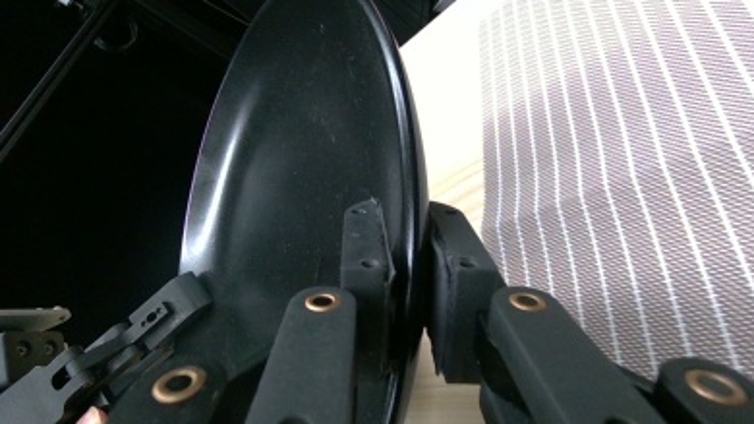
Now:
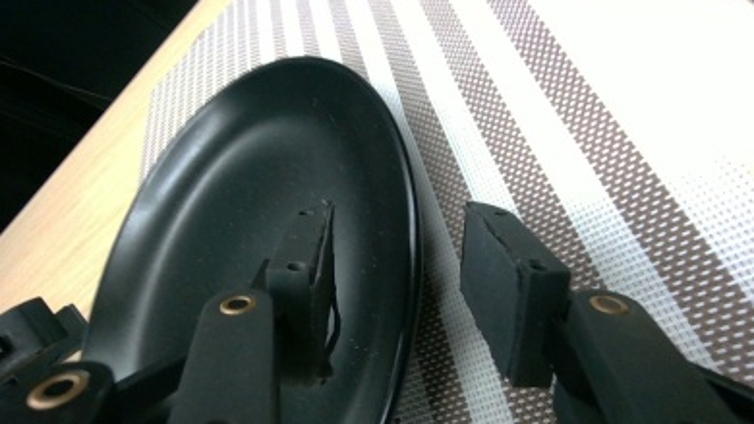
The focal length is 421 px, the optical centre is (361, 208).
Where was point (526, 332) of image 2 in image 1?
on the gripper
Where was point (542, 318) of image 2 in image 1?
on the gripper
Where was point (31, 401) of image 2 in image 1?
on the gripper
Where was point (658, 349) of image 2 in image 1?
on the gripper
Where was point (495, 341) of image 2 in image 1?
on the gripper
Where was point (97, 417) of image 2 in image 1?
on the gripper
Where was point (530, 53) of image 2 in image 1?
out of view
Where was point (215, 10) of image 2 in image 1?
out of view
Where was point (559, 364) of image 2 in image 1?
on the gripper
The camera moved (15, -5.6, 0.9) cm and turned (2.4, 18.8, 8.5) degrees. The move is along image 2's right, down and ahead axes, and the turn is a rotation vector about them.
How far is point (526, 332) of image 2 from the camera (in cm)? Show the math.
Match in image 1: it moves with the camera, so can't triangulate
Depth by eye ≈ 7.4 cm
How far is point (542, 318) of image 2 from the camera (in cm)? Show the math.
Match in image 1: it moves with the camera, so can't triangulate
Depth by eye ≈ 7.3 cm
